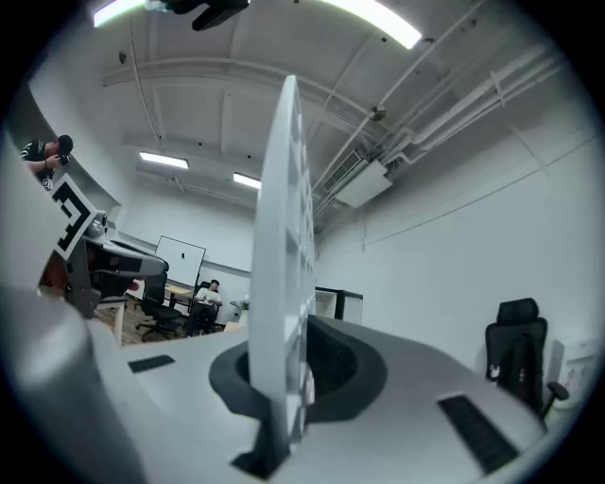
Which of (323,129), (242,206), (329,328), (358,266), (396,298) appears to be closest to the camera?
(329,328)

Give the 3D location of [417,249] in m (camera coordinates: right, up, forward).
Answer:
(1.413, -0.068, 1.499)

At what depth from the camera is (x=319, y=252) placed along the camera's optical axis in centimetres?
397.0

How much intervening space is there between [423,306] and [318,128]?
2.778 metres

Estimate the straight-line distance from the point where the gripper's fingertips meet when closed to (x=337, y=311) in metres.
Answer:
0.878

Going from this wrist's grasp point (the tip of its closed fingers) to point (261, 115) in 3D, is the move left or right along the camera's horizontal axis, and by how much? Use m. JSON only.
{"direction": "left", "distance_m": 0.626}

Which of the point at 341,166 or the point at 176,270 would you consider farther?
the point at 176,270

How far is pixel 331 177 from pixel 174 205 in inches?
149.04

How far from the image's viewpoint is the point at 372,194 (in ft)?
7.101

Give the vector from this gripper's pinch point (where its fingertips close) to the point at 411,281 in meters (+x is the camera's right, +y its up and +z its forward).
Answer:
(1.318, -0.403, 1.355)

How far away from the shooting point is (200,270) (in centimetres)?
290.4

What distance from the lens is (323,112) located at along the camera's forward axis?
4.916 feet

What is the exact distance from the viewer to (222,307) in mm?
2911

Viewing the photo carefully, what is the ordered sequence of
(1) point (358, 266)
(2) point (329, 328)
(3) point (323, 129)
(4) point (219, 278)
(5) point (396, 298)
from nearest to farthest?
1. (2) point (329, 328)
2. (5) point (396, 298)
3. (3) point (323, 129)
4. (1) point (358, 266)
5. (4) point (219, 278)

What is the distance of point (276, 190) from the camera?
62mm

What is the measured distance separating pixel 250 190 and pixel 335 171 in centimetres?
213.2

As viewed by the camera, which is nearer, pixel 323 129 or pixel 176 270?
pixel 323 129

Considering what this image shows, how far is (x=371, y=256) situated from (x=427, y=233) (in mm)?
956

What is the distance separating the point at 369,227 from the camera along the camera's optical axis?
2.427 metres

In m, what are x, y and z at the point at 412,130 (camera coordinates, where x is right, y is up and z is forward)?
(1.289, 1.332, 1.175)

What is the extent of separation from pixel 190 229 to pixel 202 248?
0.646m

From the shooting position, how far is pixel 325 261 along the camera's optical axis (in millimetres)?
3498

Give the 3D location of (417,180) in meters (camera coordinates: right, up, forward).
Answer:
(1.650, 0.921, 1.648)

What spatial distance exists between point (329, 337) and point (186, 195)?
445.3 cm

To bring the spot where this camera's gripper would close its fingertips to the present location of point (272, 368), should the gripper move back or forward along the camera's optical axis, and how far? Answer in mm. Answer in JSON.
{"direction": "back", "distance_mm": 65}

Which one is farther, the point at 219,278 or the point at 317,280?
the point at 317,280

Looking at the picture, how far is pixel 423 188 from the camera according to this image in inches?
60.40
